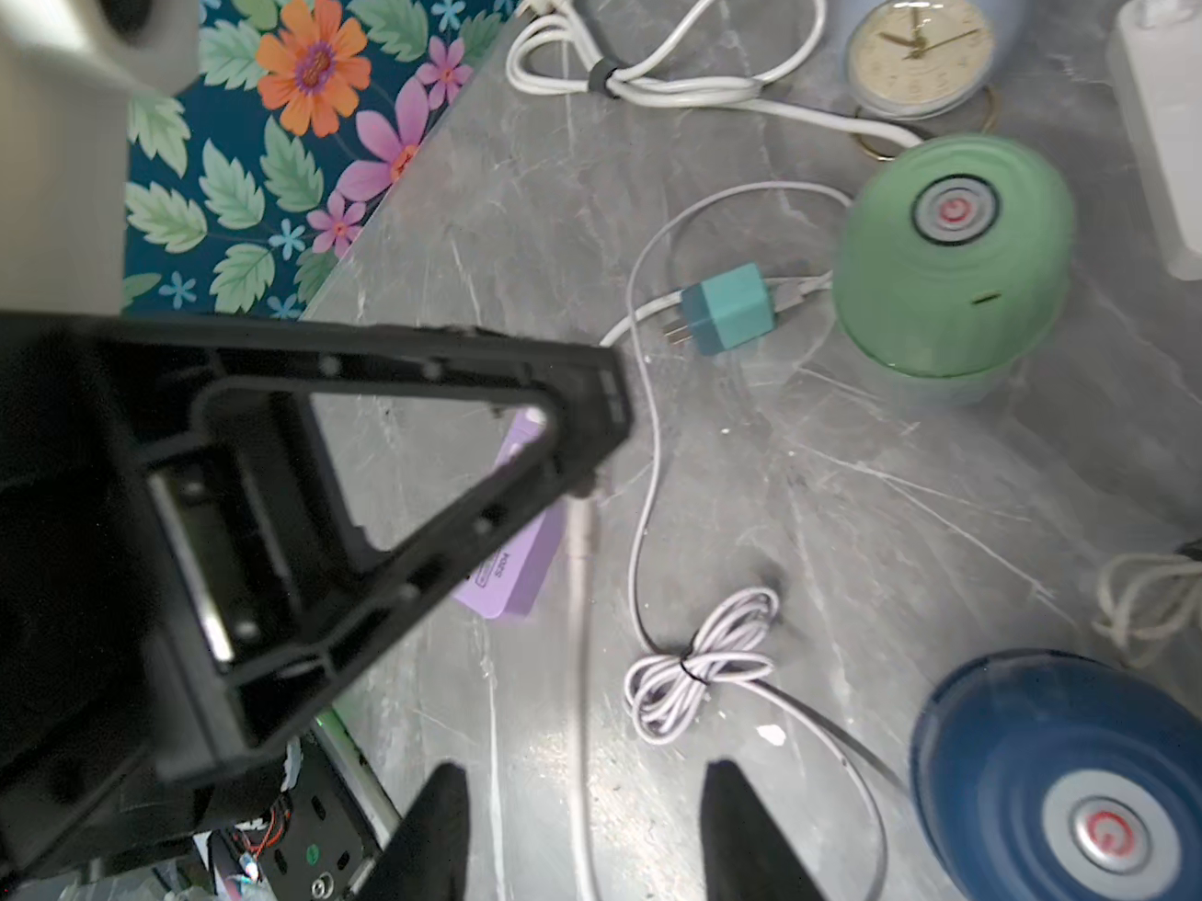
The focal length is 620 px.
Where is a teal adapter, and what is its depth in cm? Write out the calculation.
Pixel: (726, 307)
Edge pixels: (710, 278), (736, 347)
Size in the image = √((736 − 710)² + (347 − 278)²) = 74 px
Physical size ≈ 4.2 cm
Depth = focal length × physical size / size in the image = 620 × 4.2 / 74 = 35.2 cm
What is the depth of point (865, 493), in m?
0.324
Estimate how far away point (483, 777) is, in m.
0.367
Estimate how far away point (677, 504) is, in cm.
36.5
